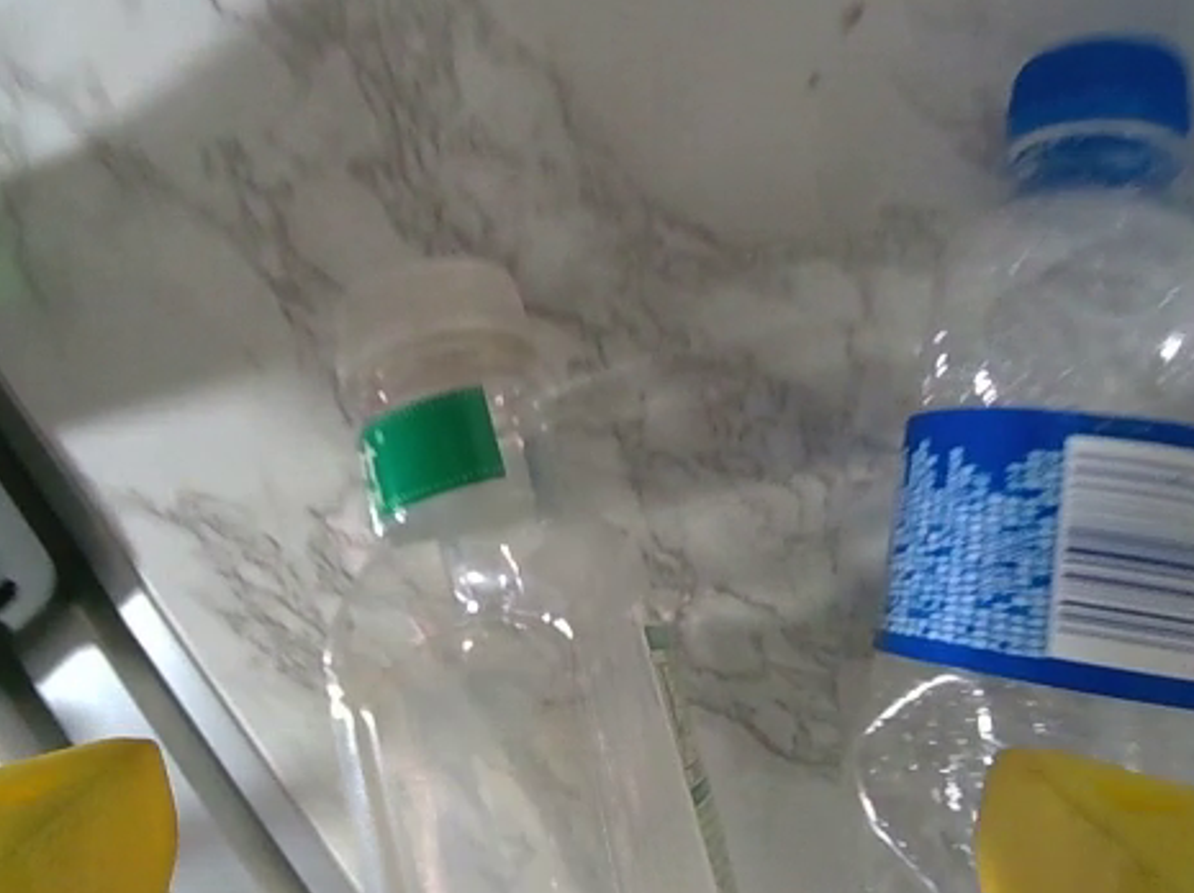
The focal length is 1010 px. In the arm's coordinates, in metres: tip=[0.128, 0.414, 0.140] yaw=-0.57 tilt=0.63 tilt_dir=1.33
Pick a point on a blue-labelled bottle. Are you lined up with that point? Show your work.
Blue-labelled bottle: at (1072, 558)
Going straight down, the gripper lands at: (714, 674)
Error right in the image ~ 0.059 m
Error up in the image ~ 0.023 m
Image right, in the arm's axes = (cos(yaw), sin(yaw)) = (cos(-0.57), sin(-0.57)) = (0.842, -0.540)
Image up, in the arm's axes = (-sin(yaw), cos(yaw)) = (0.540, 0.842)
Move = error right * image right + error up * image up = 0.059 * (0.842, -0.540) + 0.023 * (0.540, 0.842) = (0.062, -0.012) m
Goal = tip + move = (0.128, 0.414) + (0.062, -0.012) = (0.190, 0.402) m
Distance to move = sqrt(0.062**2 + (-0.012)**2) = 0.063 m
Lined up (within 0.02 m)? 0.063 >= 0.02, so no
